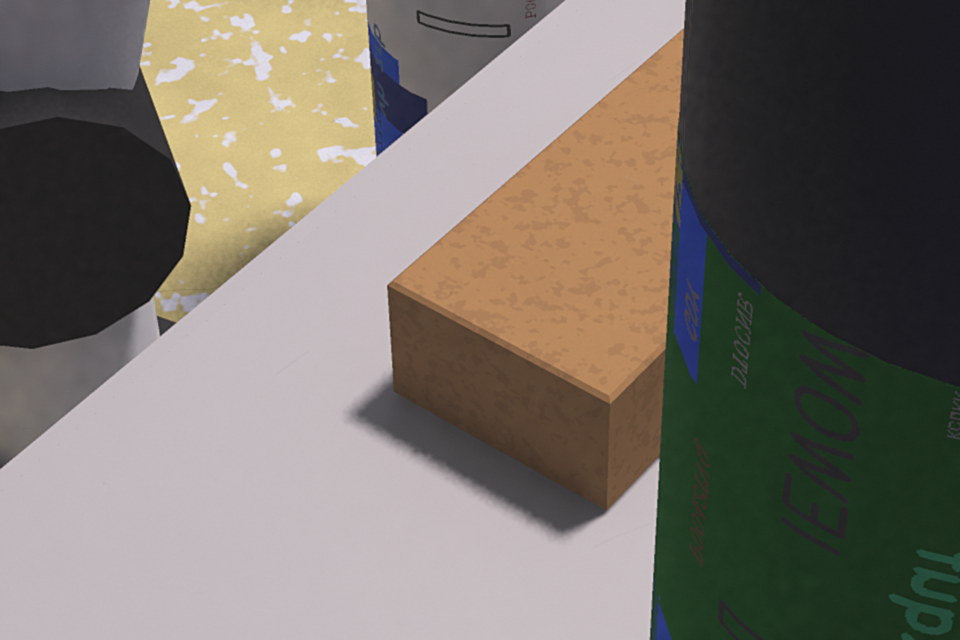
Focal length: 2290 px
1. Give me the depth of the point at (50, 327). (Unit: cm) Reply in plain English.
Looks like 57.4 cm.
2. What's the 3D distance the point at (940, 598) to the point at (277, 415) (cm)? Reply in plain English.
Best guess: 20.3 cm.
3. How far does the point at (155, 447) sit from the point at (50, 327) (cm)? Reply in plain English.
I'd say 17.4 cm.
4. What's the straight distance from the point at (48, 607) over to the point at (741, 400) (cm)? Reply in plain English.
Straight line: 18.6 cm.
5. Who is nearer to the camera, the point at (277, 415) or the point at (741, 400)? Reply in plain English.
That's the point at (741, 400).
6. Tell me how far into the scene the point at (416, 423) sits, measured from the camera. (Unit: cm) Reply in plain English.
It's roughly 41.1 cm from the lens.
